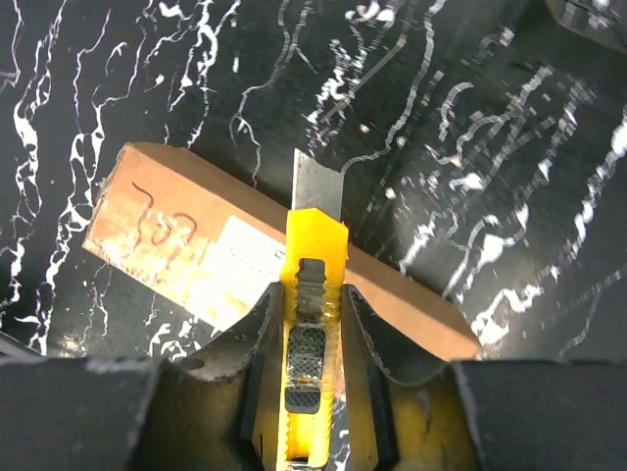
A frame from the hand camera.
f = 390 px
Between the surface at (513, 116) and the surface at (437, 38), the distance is 2.8 inches.
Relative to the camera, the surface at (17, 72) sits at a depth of 11.7 inches.
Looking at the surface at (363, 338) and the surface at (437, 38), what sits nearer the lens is the surface at (363, 338).
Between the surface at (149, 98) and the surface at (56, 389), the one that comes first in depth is the surface at (56, 389).
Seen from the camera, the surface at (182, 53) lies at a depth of 10.9 inches.
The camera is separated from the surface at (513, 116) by 10.0 inches.
